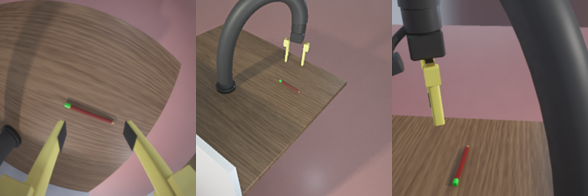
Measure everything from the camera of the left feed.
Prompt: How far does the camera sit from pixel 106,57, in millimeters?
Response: That's 197 millimeters.

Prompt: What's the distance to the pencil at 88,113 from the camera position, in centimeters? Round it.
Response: Somewhere near 22 centimeters.

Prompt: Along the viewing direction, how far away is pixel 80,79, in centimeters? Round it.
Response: Its depth is about 21 centimeters.

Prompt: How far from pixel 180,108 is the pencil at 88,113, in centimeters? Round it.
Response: That's roughly 172 centimeters.

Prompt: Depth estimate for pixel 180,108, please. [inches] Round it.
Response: Approximately 49 inches.

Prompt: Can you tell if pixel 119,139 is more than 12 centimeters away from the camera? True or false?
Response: True.

